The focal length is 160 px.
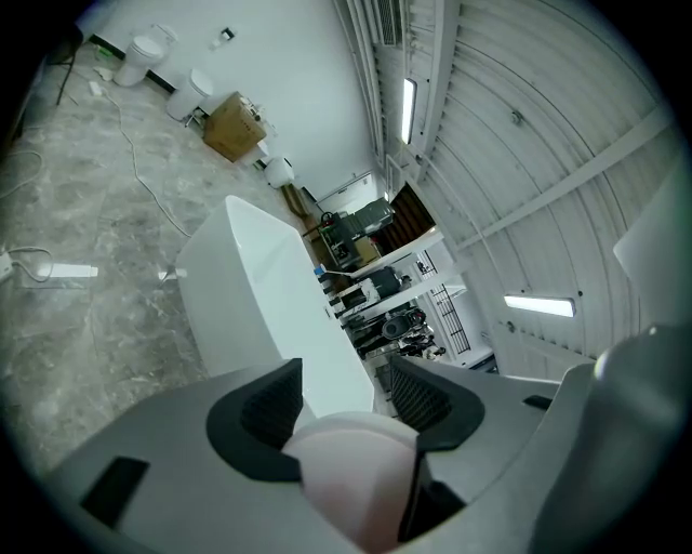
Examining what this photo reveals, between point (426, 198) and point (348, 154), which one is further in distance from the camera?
point (348, 154)

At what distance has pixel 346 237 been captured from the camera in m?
3.067

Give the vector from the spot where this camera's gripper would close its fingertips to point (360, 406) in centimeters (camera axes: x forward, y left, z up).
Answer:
(73.1, -9.1, -72.3)

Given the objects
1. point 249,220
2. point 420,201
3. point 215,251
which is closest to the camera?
point 215,251

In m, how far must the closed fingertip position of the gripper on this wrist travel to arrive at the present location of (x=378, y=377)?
3.760

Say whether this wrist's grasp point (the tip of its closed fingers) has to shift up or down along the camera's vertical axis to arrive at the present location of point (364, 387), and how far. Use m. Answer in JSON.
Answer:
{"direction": "down", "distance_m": 0.732}

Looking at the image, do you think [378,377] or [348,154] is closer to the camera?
[378,377]

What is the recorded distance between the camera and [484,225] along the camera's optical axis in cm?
201.5

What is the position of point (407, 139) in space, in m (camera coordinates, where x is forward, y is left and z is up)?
(2.080, -1.019, 2.268)

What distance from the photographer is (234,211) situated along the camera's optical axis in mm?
653

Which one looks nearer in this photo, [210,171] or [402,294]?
[210,171]

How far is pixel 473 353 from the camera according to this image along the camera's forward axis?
6327mm

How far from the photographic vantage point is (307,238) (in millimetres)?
3421

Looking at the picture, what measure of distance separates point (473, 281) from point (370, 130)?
4.111 metres

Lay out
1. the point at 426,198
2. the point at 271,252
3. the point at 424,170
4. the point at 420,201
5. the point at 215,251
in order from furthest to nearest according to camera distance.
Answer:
the point at 420,201
the point at 426,198
the point at 424,170
the point at 271,252
the point at 215,251

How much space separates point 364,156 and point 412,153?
5.252ft

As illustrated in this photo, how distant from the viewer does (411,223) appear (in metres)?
3.877

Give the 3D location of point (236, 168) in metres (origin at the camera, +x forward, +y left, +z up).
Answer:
(1.853, 1.569, 1.605)

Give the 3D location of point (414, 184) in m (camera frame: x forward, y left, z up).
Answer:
(3.096, -1.523, 2.038)

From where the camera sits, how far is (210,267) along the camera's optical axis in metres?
0.627

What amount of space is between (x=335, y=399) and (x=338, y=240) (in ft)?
10.311

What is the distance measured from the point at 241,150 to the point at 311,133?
5.403 ft

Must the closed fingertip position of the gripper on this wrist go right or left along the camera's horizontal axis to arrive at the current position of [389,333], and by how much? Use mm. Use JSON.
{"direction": "right", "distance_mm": 684}

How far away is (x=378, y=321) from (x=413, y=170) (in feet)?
10.849

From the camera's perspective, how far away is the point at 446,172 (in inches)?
87.60

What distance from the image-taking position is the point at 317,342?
1079 mm

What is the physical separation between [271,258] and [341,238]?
95.77 inches
